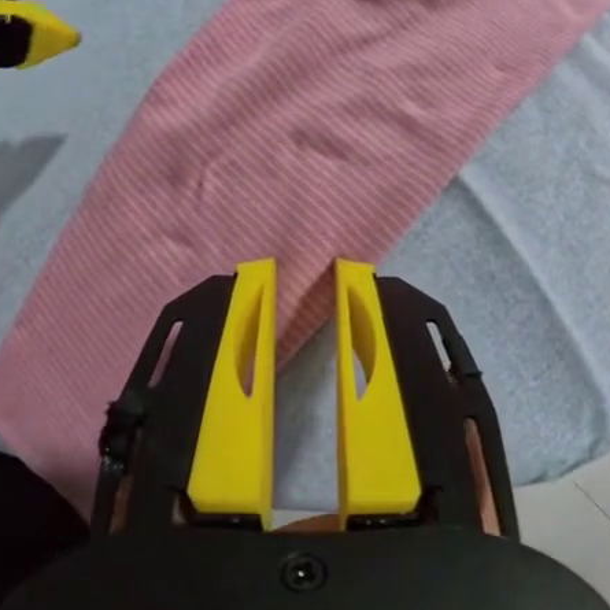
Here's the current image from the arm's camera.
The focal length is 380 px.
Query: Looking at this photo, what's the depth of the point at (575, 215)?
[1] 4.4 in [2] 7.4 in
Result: 2
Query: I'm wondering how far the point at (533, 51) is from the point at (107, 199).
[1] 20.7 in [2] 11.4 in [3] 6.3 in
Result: 2
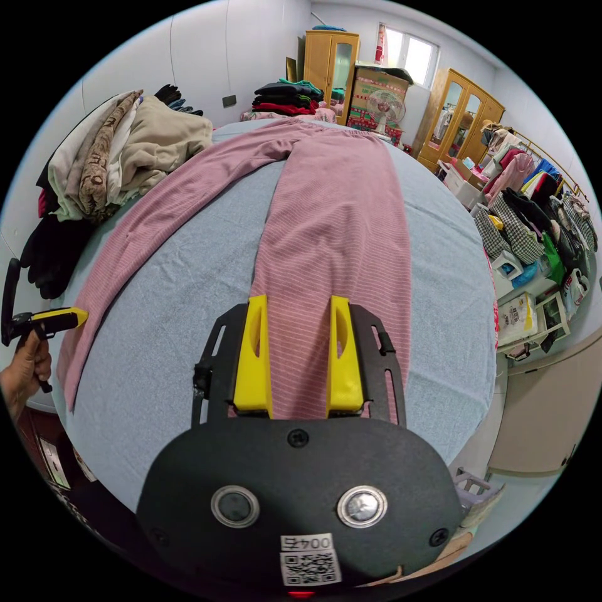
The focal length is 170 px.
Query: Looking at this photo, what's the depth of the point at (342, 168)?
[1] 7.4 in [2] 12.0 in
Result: 2
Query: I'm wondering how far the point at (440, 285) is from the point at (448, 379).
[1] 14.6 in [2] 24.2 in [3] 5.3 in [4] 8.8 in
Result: 3
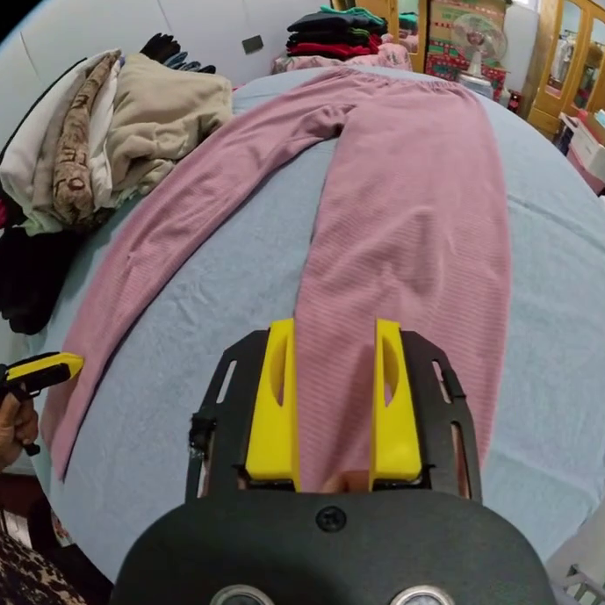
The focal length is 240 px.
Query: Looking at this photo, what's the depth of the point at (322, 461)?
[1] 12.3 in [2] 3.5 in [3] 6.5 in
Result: 3
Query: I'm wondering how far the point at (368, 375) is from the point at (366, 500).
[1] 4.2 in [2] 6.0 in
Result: 2
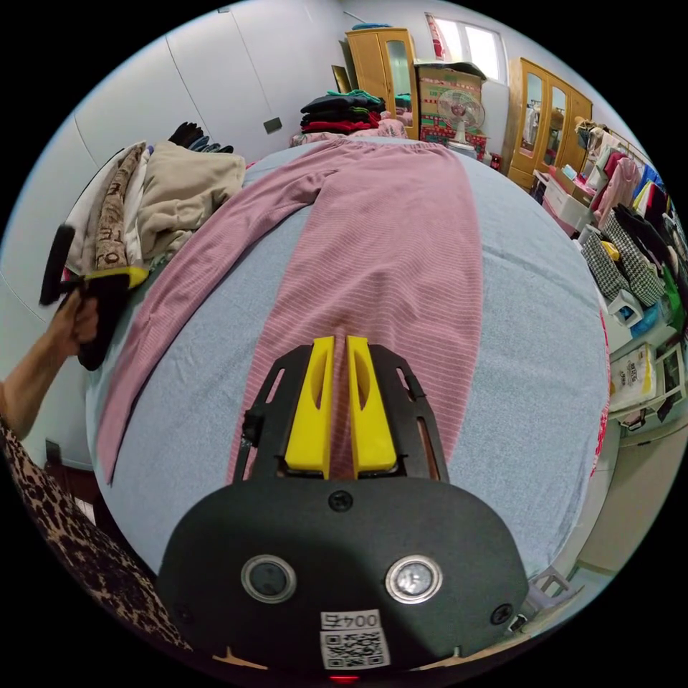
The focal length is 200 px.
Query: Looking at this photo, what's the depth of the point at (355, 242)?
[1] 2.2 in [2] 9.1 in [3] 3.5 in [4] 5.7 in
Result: 2
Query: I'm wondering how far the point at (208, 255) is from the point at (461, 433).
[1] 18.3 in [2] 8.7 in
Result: 1
